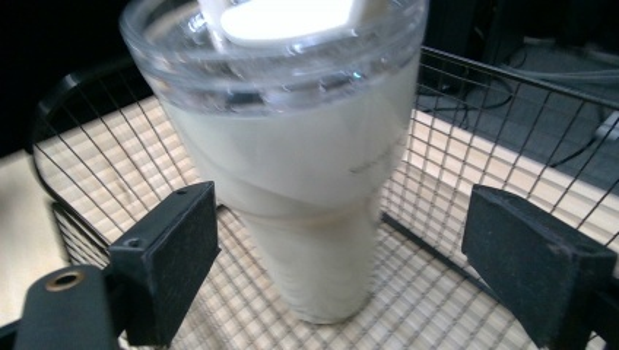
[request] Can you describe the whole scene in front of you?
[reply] A pale tumbler with a clear lid stands upright inside a black wire mesh basket on a light surface. My two dark gripper jaws are on either side of it. The background is dark, with some cables visible at the upper right.
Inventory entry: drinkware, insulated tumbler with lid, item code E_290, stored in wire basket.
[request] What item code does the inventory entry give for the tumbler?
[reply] The item code given is E_290.
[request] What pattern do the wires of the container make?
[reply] A grid of small squares
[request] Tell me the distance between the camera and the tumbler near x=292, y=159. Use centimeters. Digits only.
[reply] 9.8
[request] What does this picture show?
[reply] A white tumbler with a clear lid stands in a black wire basket, between the dark jaws of a gripper.
